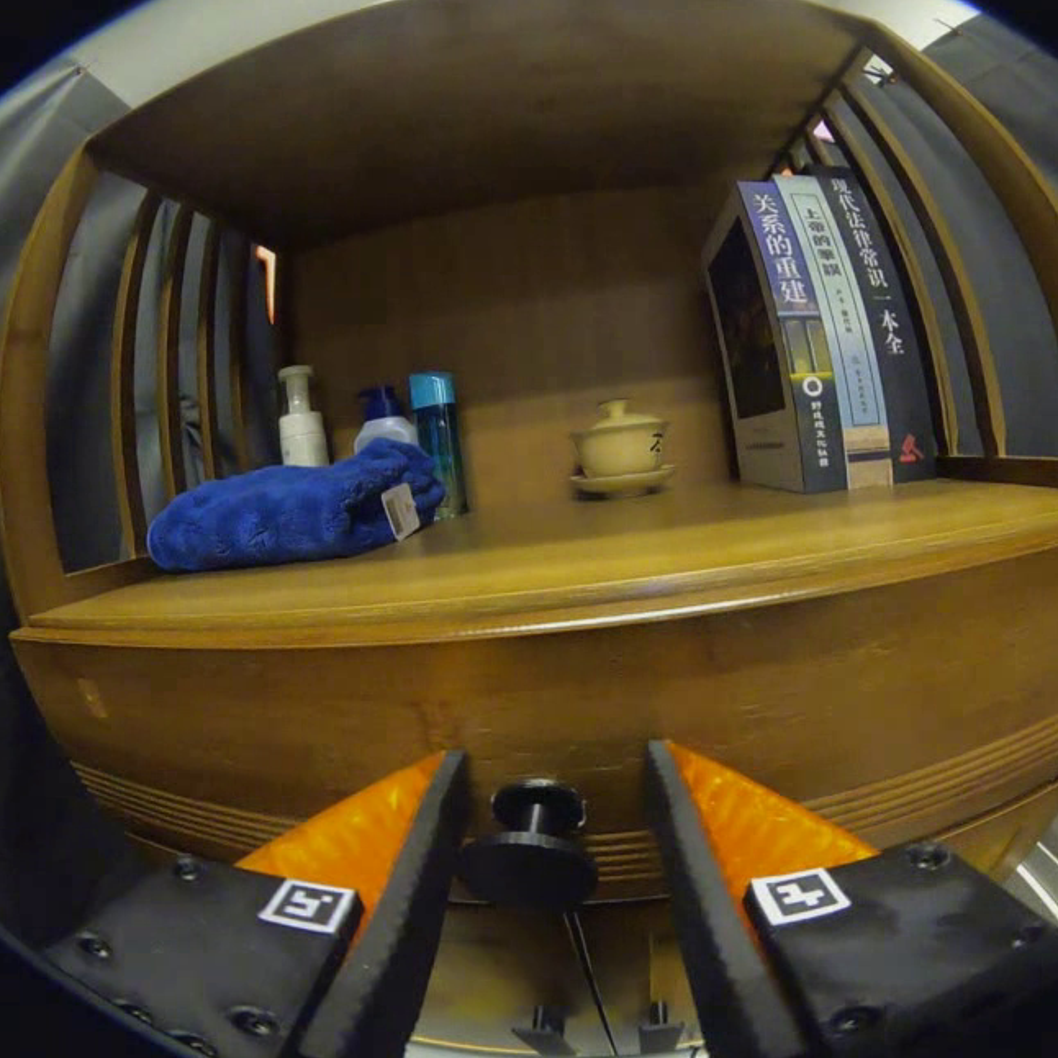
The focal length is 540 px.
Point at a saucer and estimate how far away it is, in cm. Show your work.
Position in the image: (613, 485)
Edges: (578, 488), (669, 476)
Size in pixels = √((669 - 578)² + (488 - 476)²) = 92 px
True size ≈ 7.5 cm
Depth = focal length · true size / size in pixels = 540 · 7.5 / 92 = 44.0 cm
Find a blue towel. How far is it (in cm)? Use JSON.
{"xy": [277, 515], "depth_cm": 27.1}
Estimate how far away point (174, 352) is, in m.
0.308
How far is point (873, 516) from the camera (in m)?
0.193
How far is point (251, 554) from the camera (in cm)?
27.3
